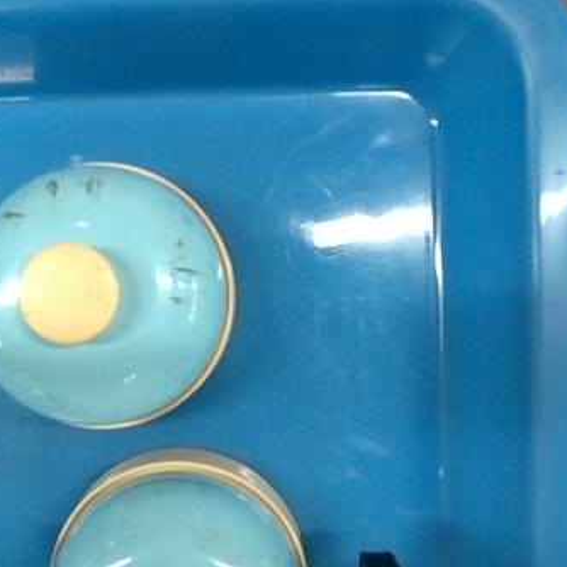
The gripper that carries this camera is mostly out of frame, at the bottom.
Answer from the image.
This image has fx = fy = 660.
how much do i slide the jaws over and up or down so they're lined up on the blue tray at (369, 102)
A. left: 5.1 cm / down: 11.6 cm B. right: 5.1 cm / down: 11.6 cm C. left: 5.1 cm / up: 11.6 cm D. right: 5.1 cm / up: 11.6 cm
D.
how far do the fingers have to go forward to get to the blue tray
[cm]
1.5 cm
